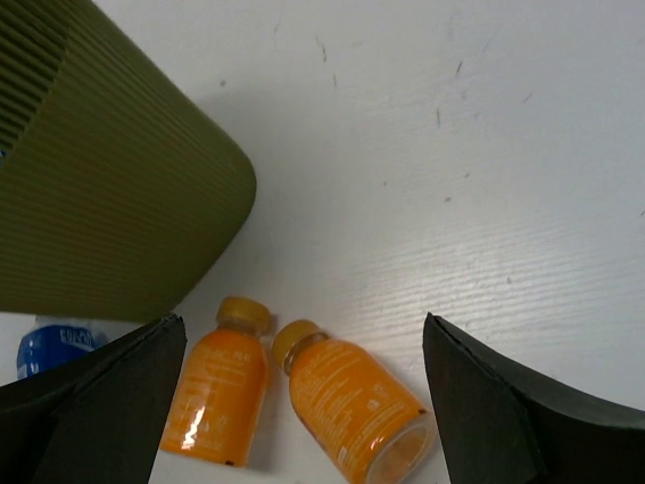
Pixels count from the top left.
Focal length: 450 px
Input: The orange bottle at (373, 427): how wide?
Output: 5.9cm.
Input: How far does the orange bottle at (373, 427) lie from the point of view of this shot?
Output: 23.9cm.
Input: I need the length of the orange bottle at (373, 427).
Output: 12.3cm.
